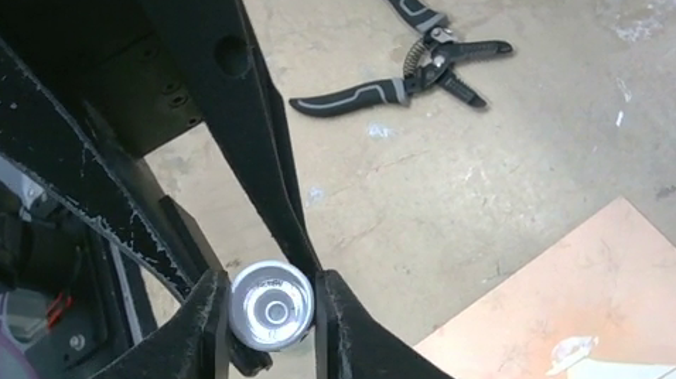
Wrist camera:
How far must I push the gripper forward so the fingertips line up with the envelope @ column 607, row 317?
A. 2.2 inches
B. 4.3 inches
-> B
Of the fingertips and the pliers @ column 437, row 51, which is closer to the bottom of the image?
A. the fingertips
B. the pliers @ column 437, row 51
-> A
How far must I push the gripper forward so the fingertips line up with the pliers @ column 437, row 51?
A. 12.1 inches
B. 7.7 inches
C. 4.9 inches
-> A
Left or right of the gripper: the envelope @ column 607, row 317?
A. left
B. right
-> B
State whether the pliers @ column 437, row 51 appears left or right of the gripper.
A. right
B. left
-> A
